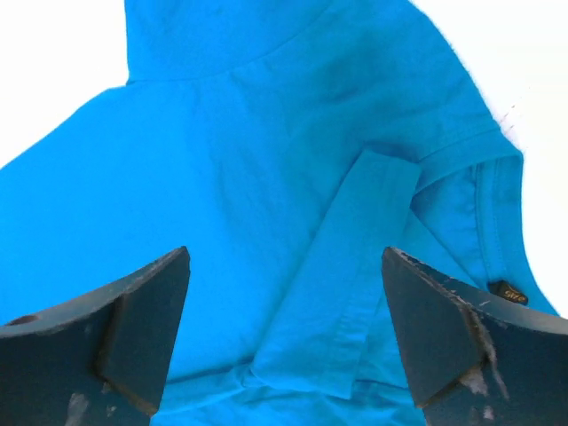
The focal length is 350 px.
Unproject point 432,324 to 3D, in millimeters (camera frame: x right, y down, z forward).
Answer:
(41, 31, 98)

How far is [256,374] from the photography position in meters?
0.259

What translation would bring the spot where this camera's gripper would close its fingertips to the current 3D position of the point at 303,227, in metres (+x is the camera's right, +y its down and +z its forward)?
(0.011, -0.008, 0.090)

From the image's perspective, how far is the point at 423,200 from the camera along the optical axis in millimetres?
203

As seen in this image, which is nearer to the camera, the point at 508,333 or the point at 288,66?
the point at 508,333

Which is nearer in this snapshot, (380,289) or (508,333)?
(508,333)

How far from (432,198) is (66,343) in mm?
188

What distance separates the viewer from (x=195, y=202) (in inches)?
10.76

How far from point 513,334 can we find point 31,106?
0.420 meters

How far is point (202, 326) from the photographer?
0.291 meters

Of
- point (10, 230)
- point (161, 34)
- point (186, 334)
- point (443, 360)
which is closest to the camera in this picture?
point (443, 360)

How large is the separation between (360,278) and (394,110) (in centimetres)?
10.6

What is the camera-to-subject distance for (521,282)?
0.192m

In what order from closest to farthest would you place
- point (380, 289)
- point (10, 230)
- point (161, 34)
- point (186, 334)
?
point (380, 289) < point (161, 34) < point (186, 334) < point (10, 230)

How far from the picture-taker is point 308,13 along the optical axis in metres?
0.214

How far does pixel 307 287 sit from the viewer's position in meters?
0.244

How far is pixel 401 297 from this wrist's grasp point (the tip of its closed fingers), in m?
0.051

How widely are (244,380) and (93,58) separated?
30.0 cm

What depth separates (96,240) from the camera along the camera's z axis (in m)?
0.326

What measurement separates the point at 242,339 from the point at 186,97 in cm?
19.2

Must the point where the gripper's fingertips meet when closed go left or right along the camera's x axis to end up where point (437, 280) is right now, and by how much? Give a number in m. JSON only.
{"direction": "right", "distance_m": 0.045}

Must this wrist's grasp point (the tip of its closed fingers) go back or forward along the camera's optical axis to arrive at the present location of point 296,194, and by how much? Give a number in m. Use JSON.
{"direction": "forward", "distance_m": 0.087}

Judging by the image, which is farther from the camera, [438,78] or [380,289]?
[380,289]

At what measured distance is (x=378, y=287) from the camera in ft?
0.729

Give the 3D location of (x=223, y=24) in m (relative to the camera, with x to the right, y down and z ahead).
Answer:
(-0.045, -0.132, 0.237)

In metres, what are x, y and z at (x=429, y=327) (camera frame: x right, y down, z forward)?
(0.041, 0.032, 0.100)

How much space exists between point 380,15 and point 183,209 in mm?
194
